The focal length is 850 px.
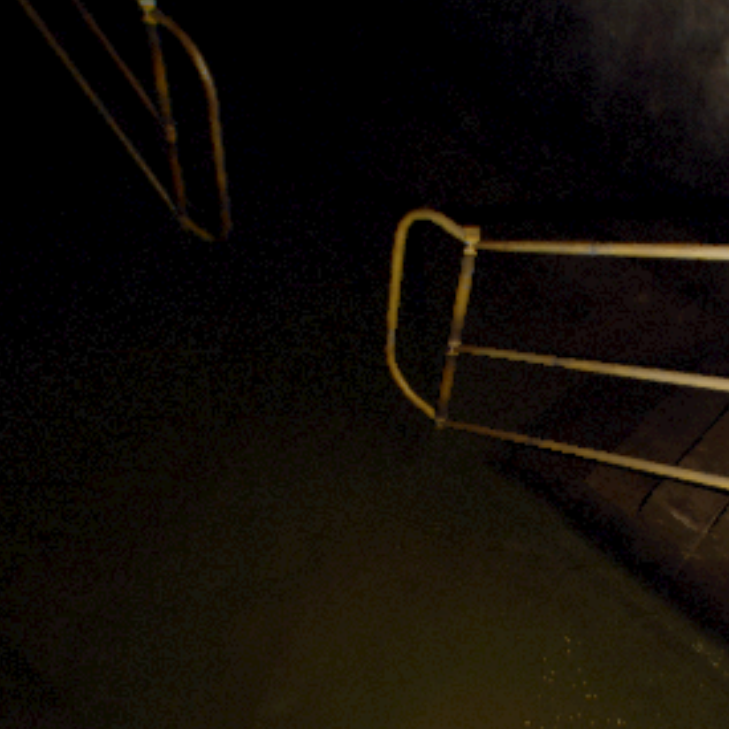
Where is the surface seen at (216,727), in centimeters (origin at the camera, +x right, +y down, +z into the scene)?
(-51, 128, 299)

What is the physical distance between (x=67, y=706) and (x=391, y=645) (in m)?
1.09

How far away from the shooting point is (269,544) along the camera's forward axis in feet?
11.4

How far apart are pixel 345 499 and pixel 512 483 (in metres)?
0.71

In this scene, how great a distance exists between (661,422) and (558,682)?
1.14 metres

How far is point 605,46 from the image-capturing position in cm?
381

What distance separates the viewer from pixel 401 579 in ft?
11.1

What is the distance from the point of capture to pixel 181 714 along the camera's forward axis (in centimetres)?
302

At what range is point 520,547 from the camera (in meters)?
3.49

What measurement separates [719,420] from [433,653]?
1.45 meters

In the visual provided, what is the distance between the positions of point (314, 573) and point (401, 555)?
1.16ft

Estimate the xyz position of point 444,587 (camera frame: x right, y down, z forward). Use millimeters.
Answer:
(316, 906, 3364)

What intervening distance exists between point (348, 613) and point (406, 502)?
569 millimetres

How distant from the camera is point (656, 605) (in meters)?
3.18

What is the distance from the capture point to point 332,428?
3878mm

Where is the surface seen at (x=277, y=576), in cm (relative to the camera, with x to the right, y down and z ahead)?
(-33, 84, 338)

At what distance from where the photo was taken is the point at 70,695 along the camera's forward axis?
10.1 ft

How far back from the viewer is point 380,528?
354cm
